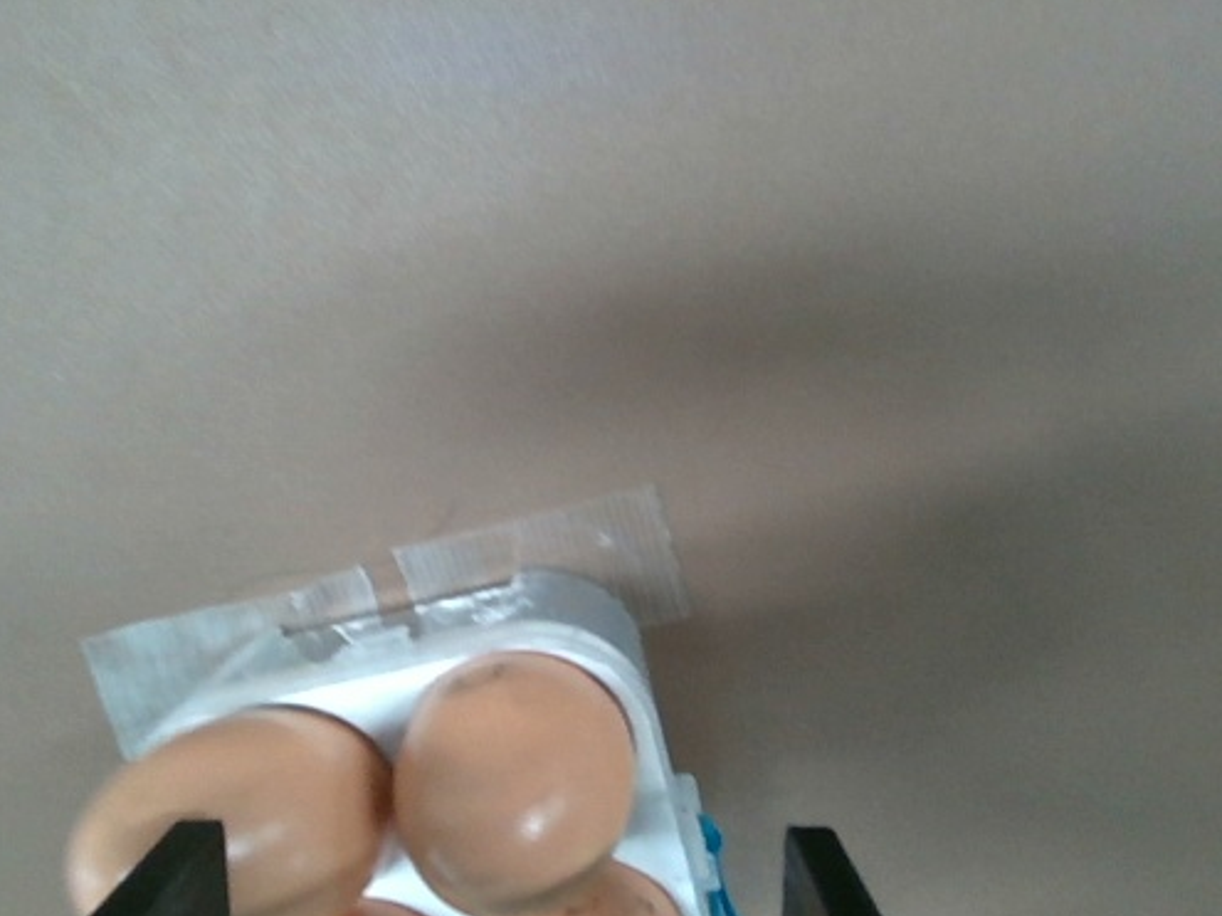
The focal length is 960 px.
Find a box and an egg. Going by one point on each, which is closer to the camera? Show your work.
Box: at (598, 620), depth ≈ 18.5 cm
Egg: at (238, 828), depth ≈ 14.7 cm
Compare the depths: 14.7 < 18.5
Closer: egg
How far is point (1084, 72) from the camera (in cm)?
17.0
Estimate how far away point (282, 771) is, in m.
0.15
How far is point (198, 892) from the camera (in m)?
0.14
